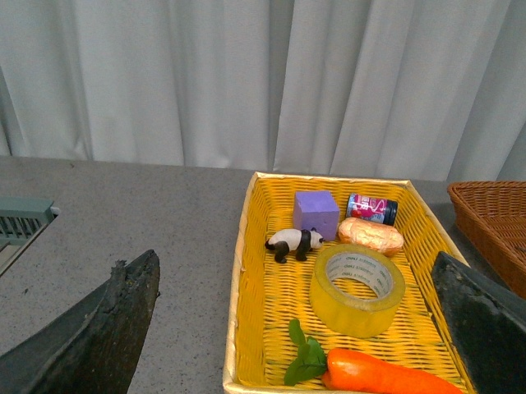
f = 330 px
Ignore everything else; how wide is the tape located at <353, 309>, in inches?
Approx. 4.1 inches.
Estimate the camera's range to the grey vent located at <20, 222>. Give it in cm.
Approx. 57.9 centimetres.
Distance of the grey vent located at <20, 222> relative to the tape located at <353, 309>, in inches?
Approx. 22.8 inches.
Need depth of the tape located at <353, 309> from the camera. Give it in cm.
Approx. 36.2 centimetres.
